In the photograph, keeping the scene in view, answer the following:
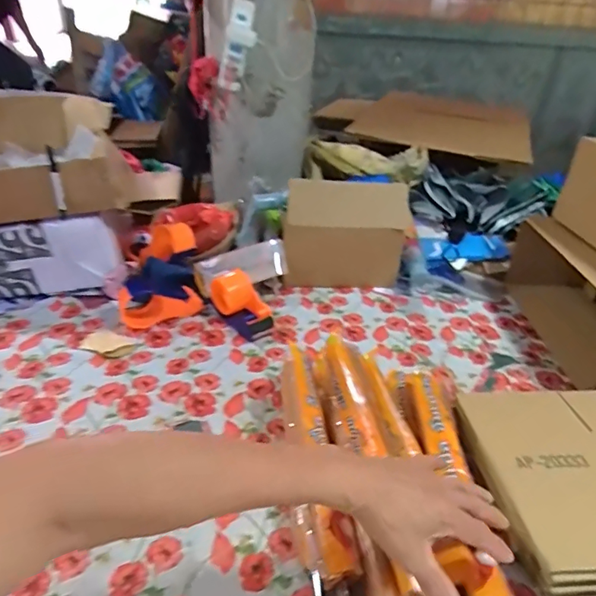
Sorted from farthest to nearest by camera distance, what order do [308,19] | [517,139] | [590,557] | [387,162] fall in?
[517,139], [387,162], [308,19], [590,557]

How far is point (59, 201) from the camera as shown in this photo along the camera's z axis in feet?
2.790

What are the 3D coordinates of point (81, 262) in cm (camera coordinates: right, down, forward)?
(-43.0, -7.0, 94.5)

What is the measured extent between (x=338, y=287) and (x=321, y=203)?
0.190m

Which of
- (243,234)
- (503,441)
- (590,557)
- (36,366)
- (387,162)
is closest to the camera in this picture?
(590,557)

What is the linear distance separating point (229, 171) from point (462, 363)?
975 mm

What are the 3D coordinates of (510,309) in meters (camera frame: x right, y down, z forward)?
(0.461, 0.025, 1.034)

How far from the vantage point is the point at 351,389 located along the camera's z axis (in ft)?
1.932

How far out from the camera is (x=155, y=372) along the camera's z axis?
782 millimetres

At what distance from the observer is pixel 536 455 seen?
608 millimetres

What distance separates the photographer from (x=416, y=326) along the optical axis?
95.8 centimetres

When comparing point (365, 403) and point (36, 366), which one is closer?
point (365, 403)

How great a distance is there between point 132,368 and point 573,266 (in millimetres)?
982

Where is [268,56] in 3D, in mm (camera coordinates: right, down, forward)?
(-78, -640, 1260)

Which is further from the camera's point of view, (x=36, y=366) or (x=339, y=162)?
(x=339, y=162)

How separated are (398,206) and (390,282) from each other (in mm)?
173

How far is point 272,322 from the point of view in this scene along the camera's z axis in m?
0.908

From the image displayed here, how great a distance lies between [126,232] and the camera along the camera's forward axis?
107.8 centimetres

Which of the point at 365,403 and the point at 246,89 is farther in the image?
the point at 246,89

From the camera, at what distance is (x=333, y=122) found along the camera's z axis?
180.0 centimetres

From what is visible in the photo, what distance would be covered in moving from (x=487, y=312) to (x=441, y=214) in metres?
0.334

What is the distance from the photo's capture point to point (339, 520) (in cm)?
49.4

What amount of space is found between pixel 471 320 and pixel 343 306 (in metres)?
0.267
